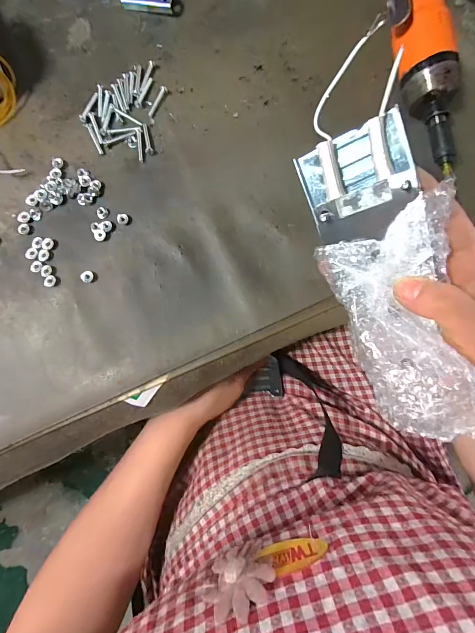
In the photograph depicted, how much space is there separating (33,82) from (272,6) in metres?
0.214

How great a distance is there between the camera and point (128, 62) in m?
0.276

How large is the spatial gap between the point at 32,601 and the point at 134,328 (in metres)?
0.217

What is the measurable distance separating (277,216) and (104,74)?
0.192 meters

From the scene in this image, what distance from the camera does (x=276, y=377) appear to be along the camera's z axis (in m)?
0.371

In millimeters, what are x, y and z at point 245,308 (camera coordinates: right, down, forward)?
(6, -7, 256)

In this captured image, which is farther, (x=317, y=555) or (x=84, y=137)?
(x=84, y=137)

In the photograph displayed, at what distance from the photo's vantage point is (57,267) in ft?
0.854

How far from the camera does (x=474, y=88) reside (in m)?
0.277

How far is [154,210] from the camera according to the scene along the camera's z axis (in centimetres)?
26.5

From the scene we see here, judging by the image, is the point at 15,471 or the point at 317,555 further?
the point at 15,471

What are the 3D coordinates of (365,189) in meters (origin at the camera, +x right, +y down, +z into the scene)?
(0.073, -0.072, 0.184)

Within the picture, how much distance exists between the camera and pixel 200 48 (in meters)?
0.277

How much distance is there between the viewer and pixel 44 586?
0.250 meters

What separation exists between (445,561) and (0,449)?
294mm

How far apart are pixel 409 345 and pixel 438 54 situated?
22.0cm

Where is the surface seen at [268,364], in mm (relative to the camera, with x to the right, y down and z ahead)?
(37, 56, 378)

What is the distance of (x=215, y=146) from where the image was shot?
0.268 metres

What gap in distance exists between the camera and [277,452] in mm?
290

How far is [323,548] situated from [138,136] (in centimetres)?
31.5
